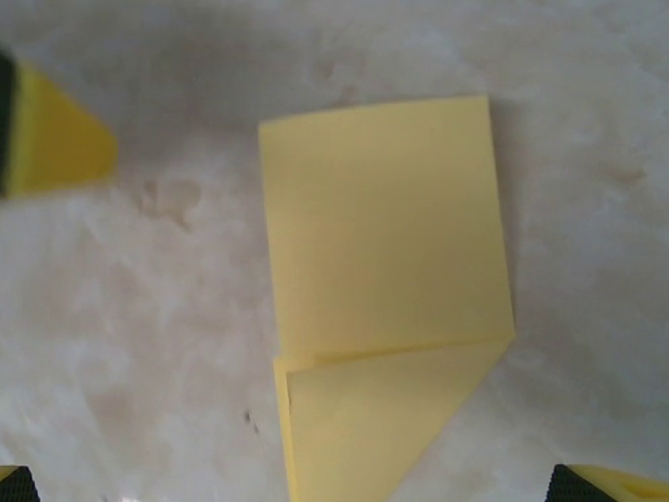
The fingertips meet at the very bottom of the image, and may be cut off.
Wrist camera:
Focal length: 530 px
Does the paper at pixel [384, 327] lie on the left-hand or right-hand side of the gripper?
Right.
tcp to the paper along the approach axis, how far
[millimetres]
Roughly 128 millimeters.
